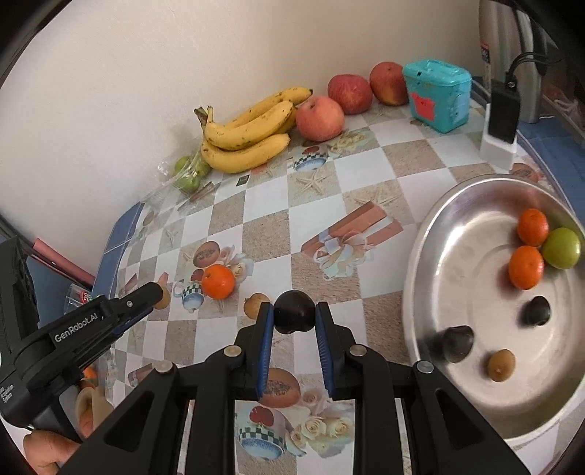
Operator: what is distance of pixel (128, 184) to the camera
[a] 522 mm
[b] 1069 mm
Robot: a
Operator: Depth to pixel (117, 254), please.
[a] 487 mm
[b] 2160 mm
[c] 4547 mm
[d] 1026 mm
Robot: a
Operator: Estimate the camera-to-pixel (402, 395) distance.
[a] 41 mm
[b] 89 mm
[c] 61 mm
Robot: c
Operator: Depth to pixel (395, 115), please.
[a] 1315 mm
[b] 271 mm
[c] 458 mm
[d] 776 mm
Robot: b
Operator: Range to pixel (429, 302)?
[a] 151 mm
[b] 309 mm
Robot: a
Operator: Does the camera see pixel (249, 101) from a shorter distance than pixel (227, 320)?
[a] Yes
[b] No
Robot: b
